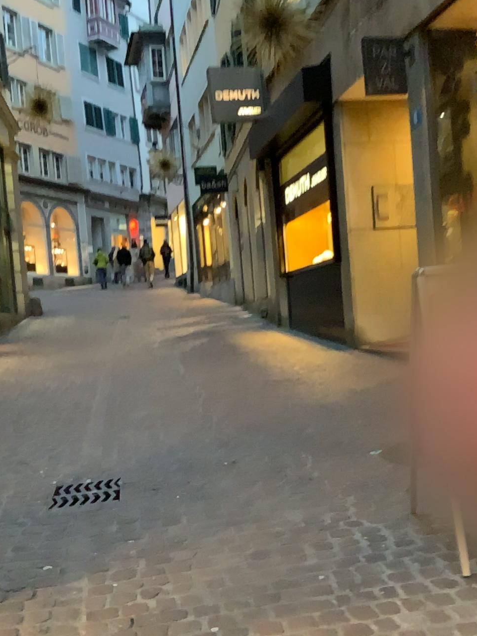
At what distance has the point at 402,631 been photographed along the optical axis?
2.47 meters

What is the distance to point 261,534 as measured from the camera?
3421mm

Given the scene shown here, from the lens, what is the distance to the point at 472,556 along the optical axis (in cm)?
299

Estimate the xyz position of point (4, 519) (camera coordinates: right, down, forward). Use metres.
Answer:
(-1.13, 0.98, 3.84)

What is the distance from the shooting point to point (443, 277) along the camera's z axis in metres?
3.03

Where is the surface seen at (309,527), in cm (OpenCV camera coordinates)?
(31, 92, 346)

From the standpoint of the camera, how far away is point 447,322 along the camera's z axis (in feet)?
9.99

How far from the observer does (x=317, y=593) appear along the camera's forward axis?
9.15 ft

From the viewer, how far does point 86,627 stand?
2.69 meters

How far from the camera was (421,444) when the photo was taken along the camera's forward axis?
15.0 feet

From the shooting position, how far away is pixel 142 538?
349cm
